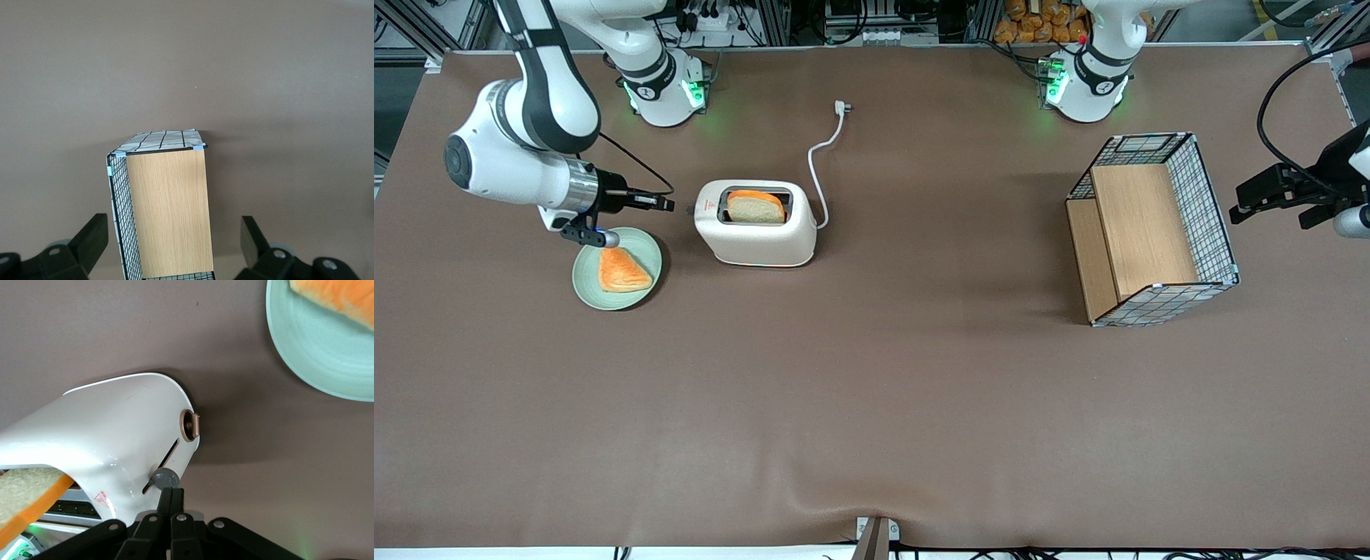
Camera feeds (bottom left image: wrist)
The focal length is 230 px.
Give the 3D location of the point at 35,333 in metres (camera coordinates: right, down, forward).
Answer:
(-0.226, -0.128, 0.329)

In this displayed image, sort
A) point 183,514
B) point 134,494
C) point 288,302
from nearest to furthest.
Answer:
point 183,514 < point 134,494 < point 288,302

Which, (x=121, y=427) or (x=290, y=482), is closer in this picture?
(x=121, y=427)

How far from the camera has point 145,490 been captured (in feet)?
0.635

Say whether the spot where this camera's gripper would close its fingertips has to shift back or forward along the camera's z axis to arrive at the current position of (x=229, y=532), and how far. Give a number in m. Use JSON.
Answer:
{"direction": "back", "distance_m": 0.058}

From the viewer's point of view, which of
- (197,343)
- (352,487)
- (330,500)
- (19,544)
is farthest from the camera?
(19,544)

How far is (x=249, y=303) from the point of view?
224mm

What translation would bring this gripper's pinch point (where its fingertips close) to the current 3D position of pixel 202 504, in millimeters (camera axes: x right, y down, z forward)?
(33, 100, 254)

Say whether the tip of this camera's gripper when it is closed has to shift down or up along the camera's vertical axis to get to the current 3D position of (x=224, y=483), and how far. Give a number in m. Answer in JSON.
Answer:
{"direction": "down", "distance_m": 0.050}

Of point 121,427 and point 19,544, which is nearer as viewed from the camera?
point 121,427

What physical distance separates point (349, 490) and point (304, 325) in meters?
0.229

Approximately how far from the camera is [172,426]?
0.243m

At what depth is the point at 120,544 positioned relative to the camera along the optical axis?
0.092 metres

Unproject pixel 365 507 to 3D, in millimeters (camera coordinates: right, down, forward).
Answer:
(239, 119, 304)

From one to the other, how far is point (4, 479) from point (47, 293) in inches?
9.25

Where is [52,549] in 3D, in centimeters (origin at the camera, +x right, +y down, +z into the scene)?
(-5.3, 5.0, 8.6)

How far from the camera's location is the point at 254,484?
0.345 m

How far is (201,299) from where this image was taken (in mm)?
236

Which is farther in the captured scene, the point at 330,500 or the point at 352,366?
the point at 330,500

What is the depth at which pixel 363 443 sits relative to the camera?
261mm

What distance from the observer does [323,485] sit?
1.008ft

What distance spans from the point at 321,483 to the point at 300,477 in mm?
27

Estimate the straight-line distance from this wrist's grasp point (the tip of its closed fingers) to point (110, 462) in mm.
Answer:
58

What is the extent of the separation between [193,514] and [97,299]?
0.897 ft

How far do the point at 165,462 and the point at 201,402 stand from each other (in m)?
0.110

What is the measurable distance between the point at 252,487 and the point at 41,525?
28.9 cm

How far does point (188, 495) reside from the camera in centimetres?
41.0
